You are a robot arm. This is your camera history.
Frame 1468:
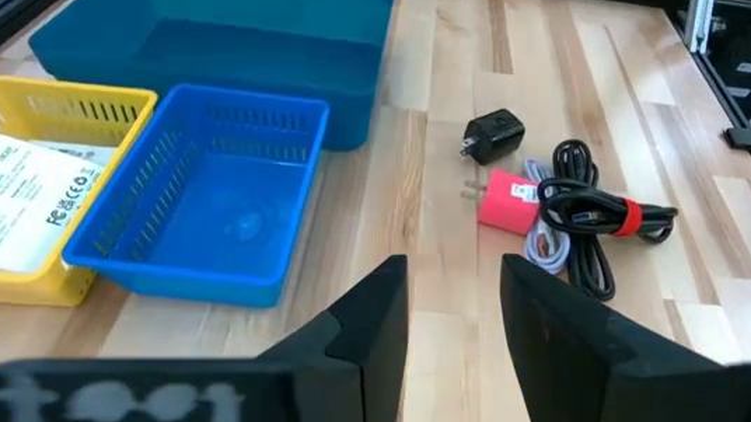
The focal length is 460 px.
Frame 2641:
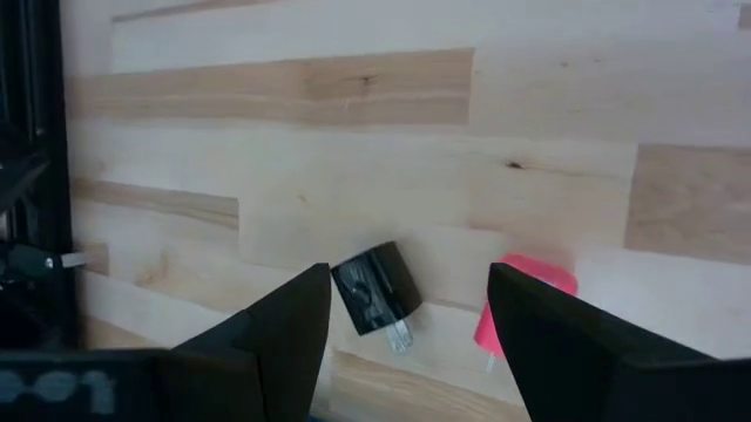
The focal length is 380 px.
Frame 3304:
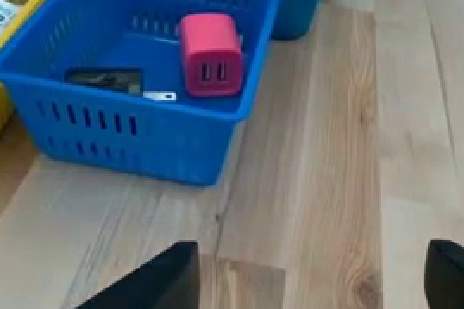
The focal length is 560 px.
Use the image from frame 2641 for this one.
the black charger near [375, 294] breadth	3.8 centimeters
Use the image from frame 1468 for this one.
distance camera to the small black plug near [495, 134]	36.8 centimeters
